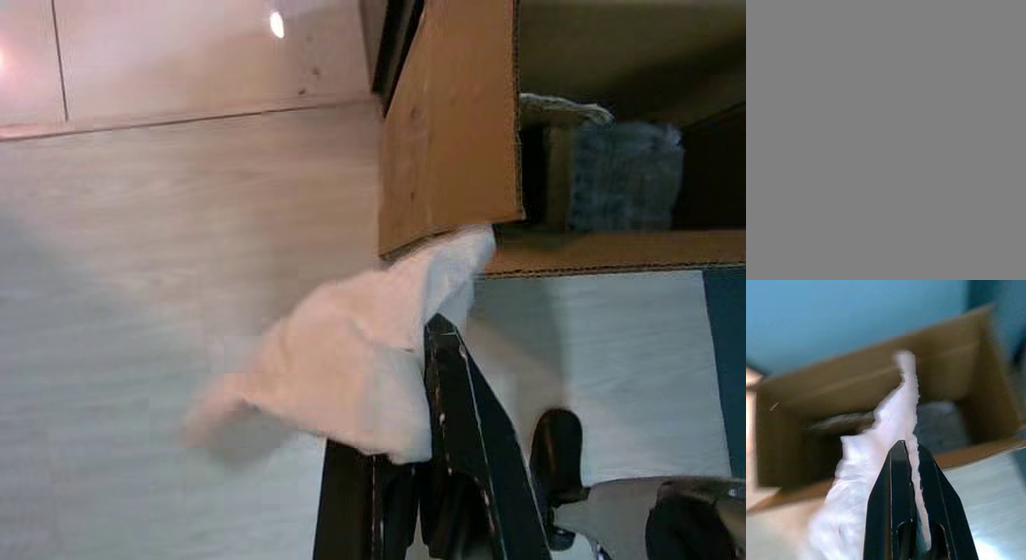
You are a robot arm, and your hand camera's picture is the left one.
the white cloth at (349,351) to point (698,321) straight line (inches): 30.5
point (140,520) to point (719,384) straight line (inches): 32.1
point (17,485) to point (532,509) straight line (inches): 28.5
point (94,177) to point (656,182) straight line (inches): 29.0
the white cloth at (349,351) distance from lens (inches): 3.0
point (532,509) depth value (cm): 6.3
